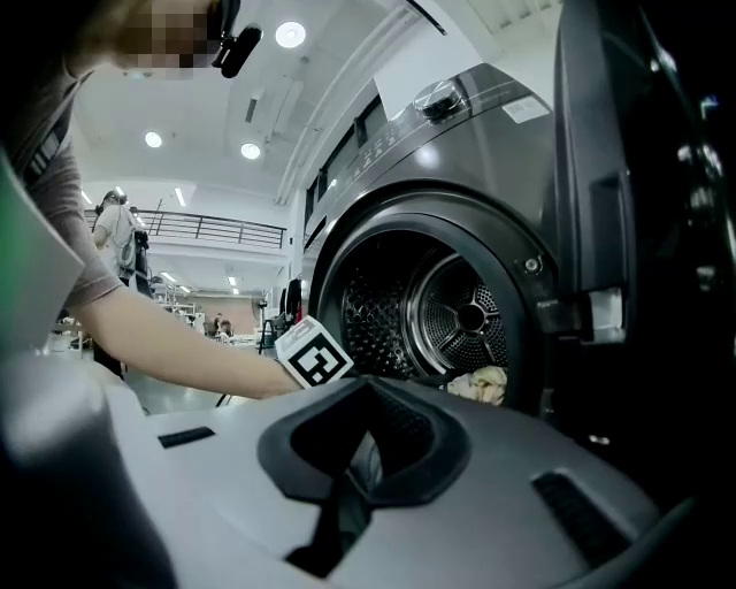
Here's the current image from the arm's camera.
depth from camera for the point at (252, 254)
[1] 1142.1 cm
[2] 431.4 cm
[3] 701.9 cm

2

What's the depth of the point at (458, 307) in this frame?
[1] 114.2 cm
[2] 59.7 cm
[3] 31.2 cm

2

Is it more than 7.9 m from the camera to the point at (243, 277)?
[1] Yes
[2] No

2

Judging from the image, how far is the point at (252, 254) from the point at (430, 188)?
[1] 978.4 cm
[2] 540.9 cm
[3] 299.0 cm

2

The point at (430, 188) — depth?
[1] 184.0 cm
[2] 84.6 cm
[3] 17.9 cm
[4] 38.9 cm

3

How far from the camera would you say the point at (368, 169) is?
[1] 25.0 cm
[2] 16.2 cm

1

